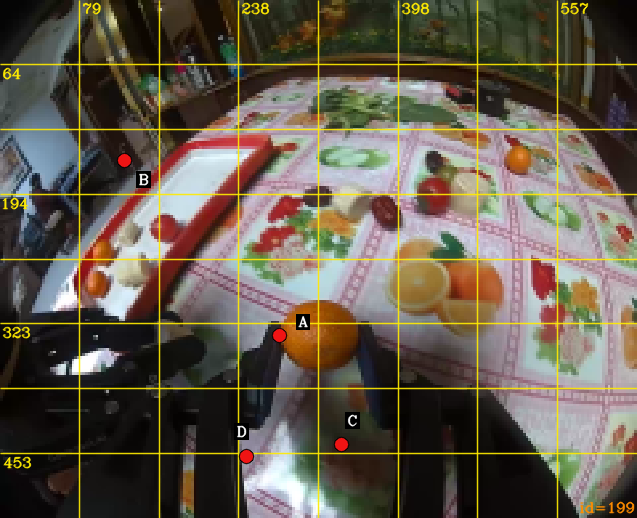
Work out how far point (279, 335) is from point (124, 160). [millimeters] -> 3984mm
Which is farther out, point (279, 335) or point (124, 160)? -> Point (124, 160)
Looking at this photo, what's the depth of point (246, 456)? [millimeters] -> 113mm
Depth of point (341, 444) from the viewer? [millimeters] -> 112mm
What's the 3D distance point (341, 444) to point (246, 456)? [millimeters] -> 61mm
